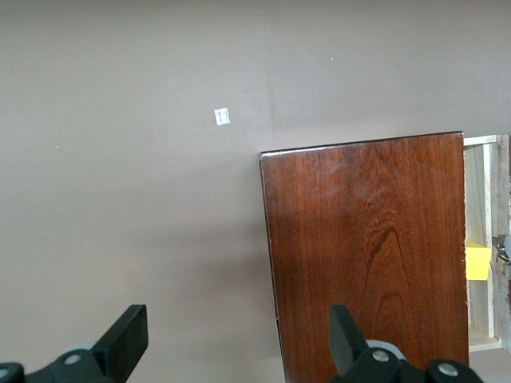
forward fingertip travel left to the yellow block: 28 centimetres
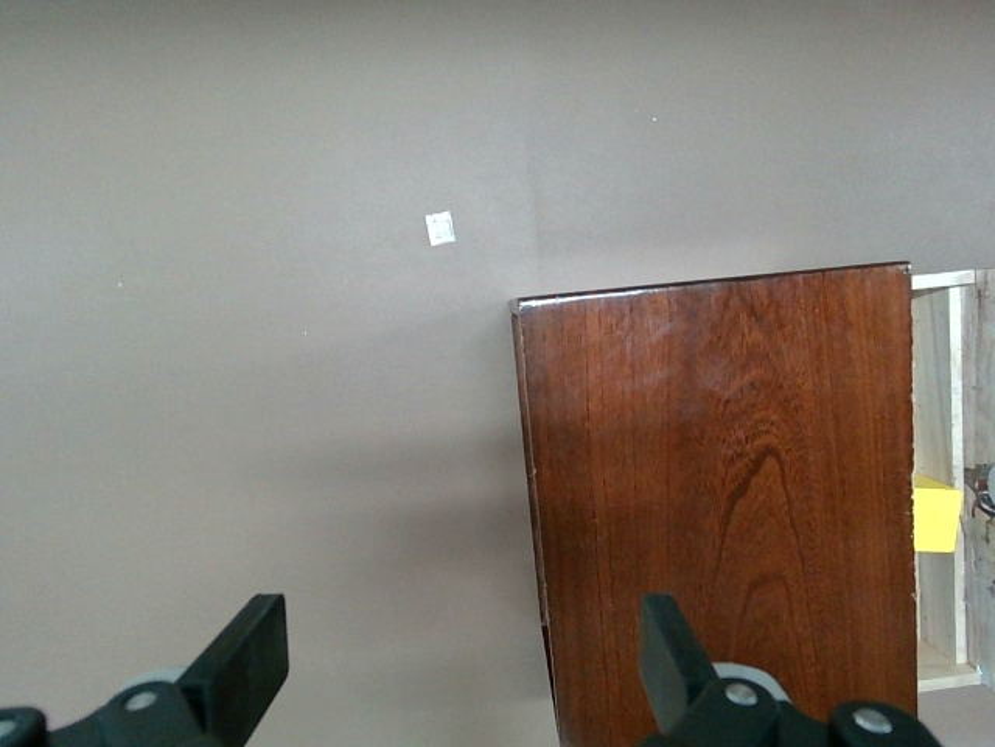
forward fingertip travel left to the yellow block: 28 centimetres
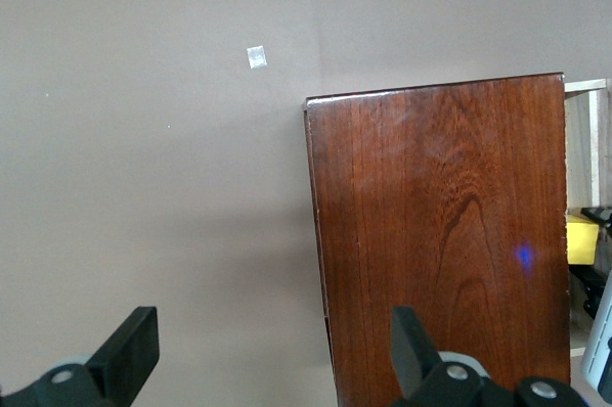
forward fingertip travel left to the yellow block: 29 centimetres
